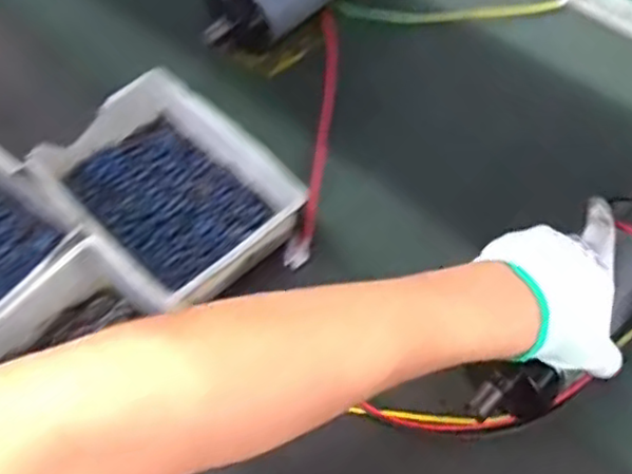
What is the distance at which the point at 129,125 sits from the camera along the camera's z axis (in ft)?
2.196

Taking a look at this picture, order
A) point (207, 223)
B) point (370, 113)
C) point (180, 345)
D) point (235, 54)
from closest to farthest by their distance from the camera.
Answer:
point (180, 345)
point (207, 223)
point (370, 113)
point (235, 54)

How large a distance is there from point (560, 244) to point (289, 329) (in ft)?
0.697

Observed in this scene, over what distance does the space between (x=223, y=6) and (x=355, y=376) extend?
488mm

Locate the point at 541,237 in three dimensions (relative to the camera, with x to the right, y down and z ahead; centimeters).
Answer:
(14.8, 0.1, 45.7)

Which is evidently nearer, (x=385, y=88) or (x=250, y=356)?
(x=250, y=356)

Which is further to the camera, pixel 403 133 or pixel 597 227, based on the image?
pixel 403 133

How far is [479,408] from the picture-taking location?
0.466m

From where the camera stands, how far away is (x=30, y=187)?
603 millimetres

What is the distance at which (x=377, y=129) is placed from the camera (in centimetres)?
66.4

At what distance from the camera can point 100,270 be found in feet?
1.837

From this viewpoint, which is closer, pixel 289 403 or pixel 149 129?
pixel 289 403

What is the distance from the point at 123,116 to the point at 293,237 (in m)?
0.192

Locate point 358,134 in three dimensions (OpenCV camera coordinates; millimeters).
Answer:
(40, -91, 664)

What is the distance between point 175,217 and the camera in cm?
61.4

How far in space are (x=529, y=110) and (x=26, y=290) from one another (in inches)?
18.29

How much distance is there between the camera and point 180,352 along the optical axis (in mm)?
315

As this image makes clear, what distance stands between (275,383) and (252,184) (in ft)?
1.020

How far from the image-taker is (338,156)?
658 millimetres

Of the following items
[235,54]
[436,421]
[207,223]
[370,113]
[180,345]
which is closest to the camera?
[180,345]

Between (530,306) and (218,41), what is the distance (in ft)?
1.577

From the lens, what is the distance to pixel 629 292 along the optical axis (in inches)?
19.01

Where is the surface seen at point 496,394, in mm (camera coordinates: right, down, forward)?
(123, 107, 468)
